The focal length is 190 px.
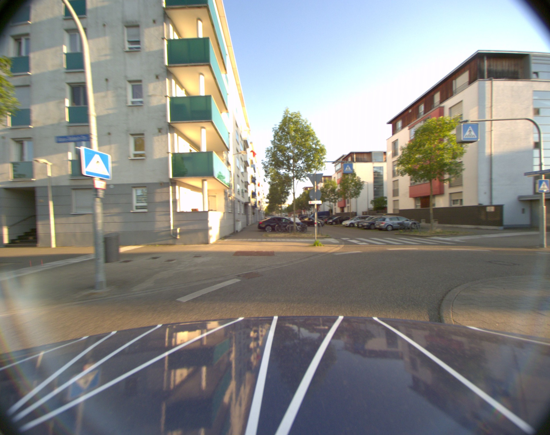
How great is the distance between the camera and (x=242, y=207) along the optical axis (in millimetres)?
24491

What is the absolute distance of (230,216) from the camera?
16.1m

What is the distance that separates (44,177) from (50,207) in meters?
1.70

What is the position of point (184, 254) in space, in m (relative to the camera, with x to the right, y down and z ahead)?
(-4.09, 1.53, 8.59)

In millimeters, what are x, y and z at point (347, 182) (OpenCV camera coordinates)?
(10744, -5592, 29099)

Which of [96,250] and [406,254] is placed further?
[96,250]

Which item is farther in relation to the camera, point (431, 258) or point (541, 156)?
point (541, 156)

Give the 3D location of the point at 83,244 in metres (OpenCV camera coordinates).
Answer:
(-10.36, 1.34, 10.41)

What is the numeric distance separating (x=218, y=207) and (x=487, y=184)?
22363mm

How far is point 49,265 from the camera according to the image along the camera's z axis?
694 cm

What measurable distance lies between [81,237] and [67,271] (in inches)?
225

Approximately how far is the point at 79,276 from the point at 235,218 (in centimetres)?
1201

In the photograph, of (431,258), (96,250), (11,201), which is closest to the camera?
(431,258)

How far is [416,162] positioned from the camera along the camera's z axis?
550 inches

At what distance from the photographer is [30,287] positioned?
4.94 metres

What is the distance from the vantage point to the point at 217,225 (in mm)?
12111

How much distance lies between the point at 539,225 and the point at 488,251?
1369 centimetres

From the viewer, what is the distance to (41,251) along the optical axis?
10058 millimetres

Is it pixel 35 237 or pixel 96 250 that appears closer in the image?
pixel 96 250

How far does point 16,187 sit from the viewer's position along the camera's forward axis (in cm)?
1041

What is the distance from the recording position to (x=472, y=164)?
55.1ft

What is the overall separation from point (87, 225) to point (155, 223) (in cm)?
372

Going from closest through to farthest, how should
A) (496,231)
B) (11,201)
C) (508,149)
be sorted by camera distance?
(11,201)
(496,231)
(508,149)
